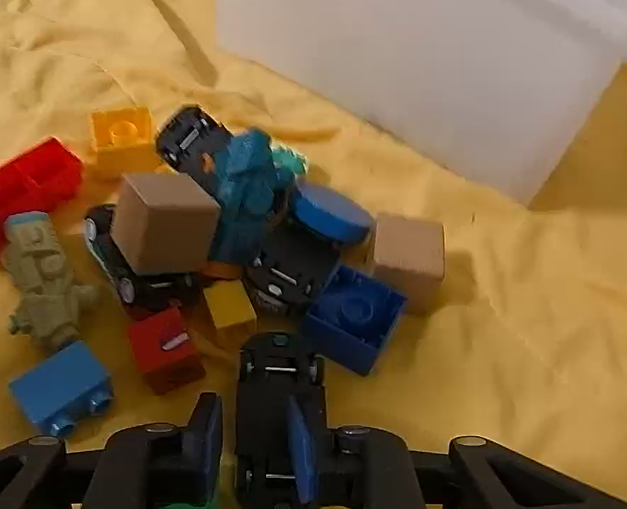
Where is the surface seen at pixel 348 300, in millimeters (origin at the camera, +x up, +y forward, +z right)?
(-17, 198, 13)

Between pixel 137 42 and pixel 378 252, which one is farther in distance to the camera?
pixel 137 42

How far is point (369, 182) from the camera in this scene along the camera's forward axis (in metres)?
0.256

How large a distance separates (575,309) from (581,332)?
12 mm

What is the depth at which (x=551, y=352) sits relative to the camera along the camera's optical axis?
213 millimetres

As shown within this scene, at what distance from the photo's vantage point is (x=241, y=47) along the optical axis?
32.4 centimetres

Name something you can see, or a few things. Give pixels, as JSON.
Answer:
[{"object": "black toy car", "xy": [277, 422]}]

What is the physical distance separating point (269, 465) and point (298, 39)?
245 mm

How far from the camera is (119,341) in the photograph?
0.589 feet

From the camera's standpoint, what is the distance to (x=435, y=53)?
24.7 centimetres

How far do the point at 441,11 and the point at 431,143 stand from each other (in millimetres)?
79

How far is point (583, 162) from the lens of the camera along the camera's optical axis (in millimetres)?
329

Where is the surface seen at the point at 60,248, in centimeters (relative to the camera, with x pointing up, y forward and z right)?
(0.3, 18.5, -9.6)

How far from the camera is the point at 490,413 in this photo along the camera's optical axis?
18.8 centimetres

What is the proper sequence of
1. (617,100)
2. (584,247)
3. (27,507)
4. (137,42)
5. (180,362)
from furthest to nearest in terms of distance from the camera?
(617,100) > (137,42) > (584,247) > (180,362) > (27,507)

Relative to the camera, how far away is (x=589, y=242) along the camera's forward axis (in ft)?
0.906

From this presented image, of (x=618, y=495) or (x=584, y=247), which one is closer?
(x=618, y=495)

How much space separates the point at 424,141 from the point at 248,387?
0.624 ft
